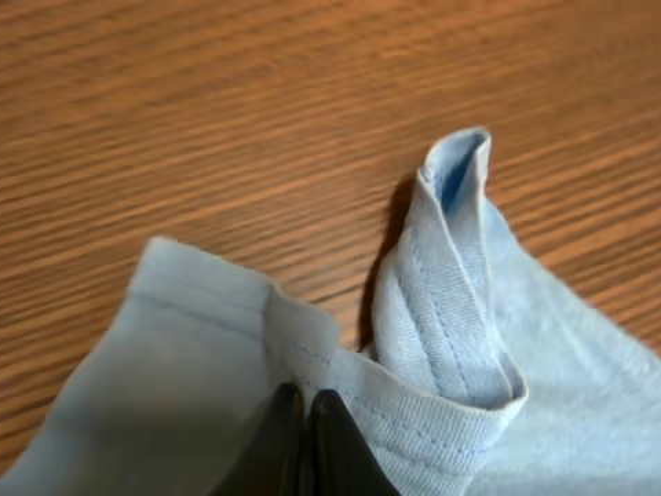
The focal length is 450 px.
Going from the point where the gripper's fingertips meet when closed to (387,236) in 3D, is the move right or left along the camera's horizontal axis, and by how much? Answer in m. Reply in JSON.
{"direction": "right", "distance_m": 0.021}

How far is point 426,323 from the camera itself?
0.377 ft

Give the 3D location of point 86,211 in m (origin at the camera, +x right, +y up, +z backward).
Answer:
(-0.065, 0.010, -0.116)

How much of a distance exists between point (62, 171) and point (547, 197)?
140 millimetres

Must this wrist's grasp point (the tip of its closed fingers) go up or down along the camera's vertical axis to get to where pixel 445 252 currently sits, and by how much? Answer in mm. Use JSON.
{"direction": "up", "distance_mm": 33}

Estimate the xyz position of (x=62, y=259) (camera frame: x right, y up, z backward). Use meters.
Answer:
(-0.069, -0.003, -0.112)

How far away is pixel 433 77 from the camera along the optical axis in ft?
0.48

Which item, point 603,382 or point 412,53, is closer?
point 603,382

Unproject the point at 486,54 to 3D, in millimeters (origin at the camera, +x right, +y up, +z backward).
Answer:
(52, 65, -151)

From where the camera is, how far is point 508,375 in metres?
0.11

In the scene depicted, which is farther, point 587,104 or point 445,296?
point 587,104

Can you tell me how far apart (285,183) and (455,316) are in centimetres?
5.8

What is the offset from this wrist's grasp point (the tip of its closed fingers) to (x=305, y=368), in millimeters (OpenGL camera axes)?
(-1, 4, -14)

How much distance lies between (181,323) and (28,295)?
1.53 inches

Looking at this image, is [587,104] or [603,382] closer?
[603,382]

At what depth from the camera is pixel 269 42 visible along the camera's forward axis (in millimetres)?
141

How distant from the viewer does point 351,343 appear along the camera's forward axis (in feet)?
0.38

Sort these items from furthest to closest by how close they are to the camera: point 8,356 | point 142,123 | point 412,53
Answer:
point 412,53 → point 142,123 → point 8,356

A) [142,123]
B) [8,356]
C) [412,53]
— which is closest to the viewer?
[8,356]

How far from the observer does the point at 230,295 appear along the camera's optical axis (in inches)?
4.43

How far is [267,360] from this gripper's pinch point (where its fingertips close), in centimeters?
2.0

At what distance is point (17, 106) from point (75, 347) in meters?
0.07

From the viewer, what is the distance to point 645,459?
115 millimetres

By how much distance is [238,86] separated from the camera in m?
0.14

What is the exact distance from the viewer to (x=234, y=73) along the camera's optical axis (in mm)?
136

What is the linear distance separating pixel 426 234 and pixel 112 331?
83mm

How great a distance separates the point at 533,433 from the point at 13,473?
4.82 inches
